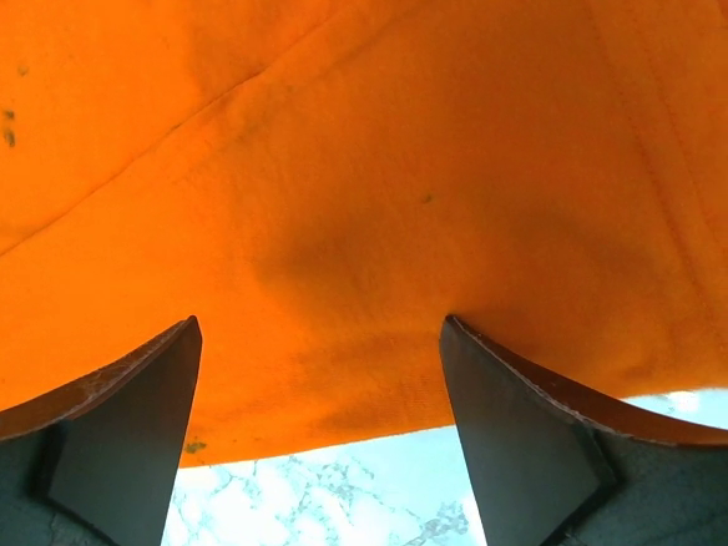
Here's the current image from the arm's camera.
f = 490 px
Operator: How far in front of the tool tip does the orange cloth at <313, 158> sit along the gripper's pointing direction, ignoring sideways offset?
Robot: Around 43 mm forward.
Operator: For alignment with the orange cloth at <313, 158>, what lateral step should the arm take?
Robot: Approximately 2 mm to the left.
